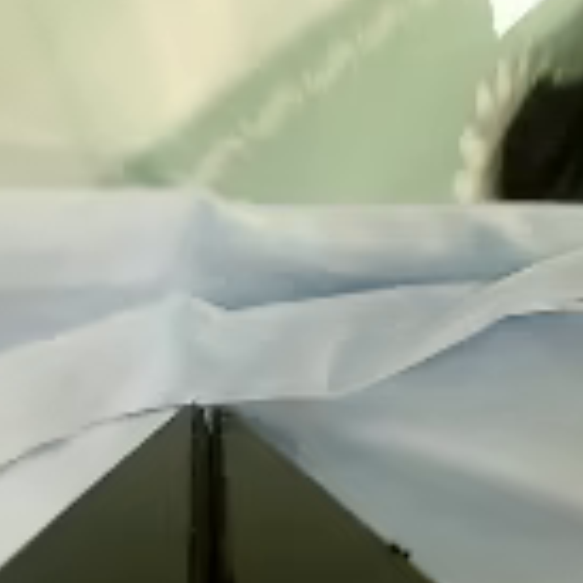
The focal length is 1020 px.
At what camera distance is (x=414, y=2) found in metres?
0.428

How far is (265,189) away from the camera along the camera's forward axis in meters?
0.384

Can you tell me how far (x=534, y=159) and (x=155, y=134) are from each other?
246 millimetres

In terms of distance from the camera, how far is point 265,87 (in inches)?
14.60

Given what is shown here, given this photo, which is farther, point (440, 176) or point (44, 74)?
point (440, 176)

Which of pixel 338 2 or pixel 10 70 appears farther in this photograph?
pixel 338 2

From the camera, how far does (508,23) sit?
49.1cm

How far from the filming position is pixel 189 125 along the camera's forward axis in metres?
0.346

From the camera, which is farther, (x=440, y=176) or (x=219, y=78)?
(x=440, y=176)

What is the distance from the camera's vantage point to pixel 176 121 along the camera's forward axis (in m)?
0.341

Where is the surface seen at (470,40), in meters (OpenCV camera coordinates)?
(0.081, -0.114, 0.468)

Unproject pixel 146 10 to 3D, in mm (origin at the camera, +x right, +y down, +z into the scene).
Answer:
(-45, -88, 319)

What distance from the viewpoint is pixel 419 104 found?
448 millimetres

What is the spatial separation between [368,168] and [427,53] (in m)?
0.059

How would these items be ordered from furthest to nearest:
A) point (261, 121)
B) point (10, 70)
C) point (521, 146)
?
point (521, 146)
point (261, 121)
point (10, 70)

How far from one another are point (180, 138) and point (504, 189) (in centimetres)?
22.5

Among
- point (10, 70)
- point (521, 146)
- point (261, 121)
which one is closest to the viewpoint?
point (10, 70)

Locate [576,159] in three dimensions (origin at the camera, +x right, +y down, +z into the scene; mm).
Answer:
(143, -67, 526)

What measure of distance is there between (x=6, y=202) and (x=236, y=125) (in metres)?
0.099

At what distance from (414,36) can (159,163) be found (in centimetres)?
15.0

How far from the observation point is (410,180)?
0.457 m

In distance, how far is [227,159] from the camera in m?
0.365

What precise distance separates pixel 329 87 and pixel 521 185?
0.520ft
